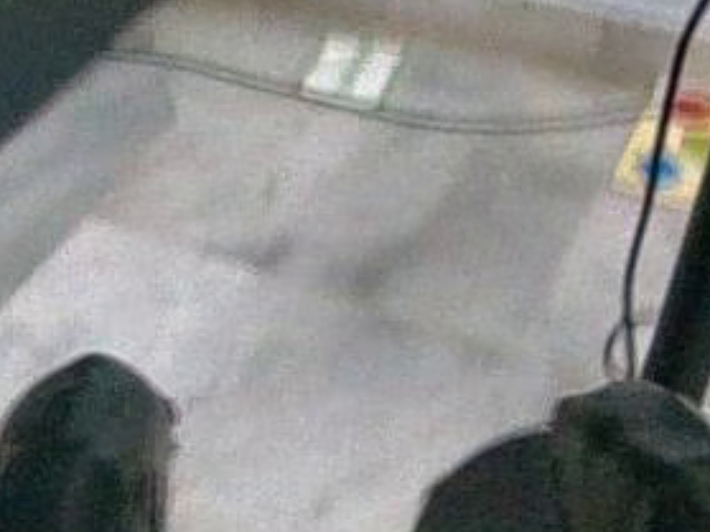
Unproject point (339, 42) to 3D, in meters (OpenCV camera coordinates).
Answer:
(-0.020, -0.273, 1.311)

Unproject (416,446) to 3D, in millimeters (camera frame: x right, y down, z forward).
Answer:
(53, 158, 894)

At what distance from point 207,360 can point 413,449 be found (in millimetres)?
212

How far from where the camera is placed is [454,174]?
1.138m

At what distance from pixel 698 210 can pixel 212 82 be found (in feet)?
2.644

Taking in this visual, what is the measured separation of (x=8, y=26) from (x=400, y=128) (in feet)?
1.458

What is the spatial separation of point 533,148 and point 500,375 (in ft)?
1.061

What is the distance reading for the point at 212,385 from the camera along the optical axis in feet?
3.077

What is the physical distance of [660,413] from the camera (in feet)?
0.291

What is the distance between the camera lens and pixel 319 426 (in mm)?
908

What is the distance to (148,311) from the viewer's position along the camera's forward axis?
999 mm

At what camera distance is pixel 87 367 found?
0.300 ft

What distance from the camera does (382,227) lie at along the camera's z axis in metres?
1.081

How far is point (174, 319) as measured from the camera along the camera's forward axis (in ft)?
3.252

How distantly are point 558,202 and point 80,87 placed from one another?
582 millimetres

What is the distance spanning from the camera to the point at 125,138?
118.3cm

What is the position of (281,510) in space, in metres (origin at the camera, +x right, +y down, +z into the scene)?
(-0.062, 0.206, 0.851)

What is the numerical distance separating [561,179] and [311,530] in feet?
1.621
